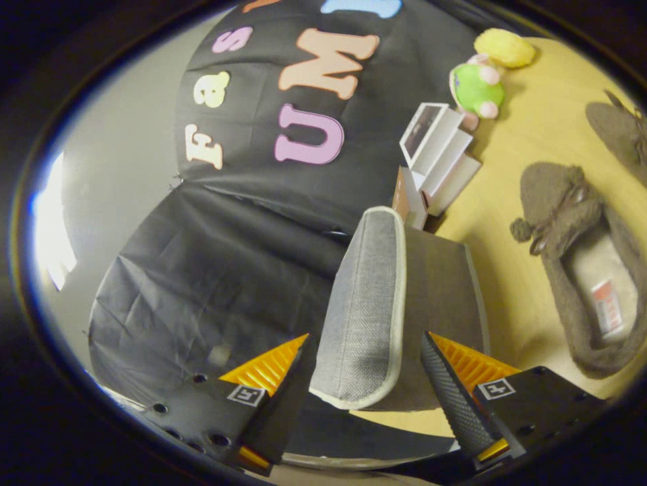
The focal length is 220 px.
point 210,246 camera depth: 38.8 in
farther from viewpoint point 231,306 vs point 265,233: point 265,233
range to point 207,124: 34.3 in
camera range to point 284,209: 44.8 in
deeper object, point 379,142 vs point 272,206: point 272,206
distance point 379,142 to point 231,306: 37.3 in
